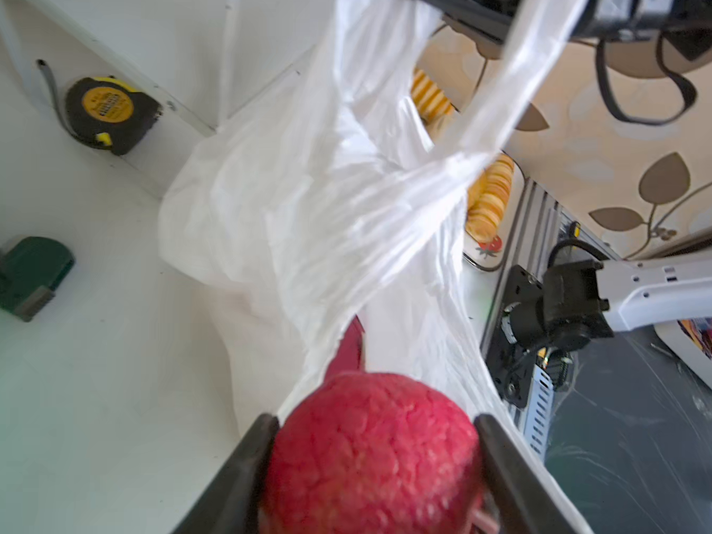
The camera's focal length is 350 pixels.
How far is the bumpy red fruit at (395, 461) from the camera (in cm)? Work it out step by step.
Physical size ≈ 4.3 cm
Edges: (269, 461), (480, 461)
Size in the image = 480 − 269 = 211 px
Depth = focal length × physical size ÷ size in the image = 350 × 4.3 ÷ 211 = 7.1 cm
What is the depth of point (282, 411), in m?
0.175
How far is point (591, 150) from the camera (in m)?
0.628
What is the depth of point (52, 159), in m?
0.351
